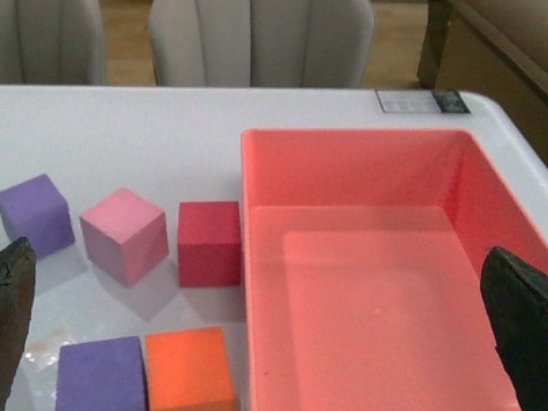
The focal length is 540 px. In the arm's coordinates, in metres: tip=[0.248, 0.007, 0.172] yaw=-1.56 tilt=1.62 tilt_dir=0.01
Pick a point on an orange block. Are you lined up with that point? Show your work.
Orange block: at (191, 385)
Going straight down, the gripper lands: below the picture
Offset right in the picture: about -0.030 m
Offset up in the picture: about 0.178 m
Picture right, in the arm's axes = (cos(yaw), sin(yaw)) = (cos(-1.56), sin(-1.56)) = (0.011, -1.000)
Picture up, in the arm's axes = (-sin(yaw), cos(yaw)) = (1.000, 0.011)
Move = offset right * picture right + offset up * picture up = -0.030 * (0.011, -1.000) + 0.178 * (1.000, 0.011) = (0.178, 0.032) m
Goal = tip + move = (0.248, 0.007) + (0.178, 0.032) = (0.426, 0.039) m
Length of the move = sqrt(0.178^2 + 0.032^2) = 0.181 m
Lined up (within 0.02 m)? 0.181 >= 0.02, so no
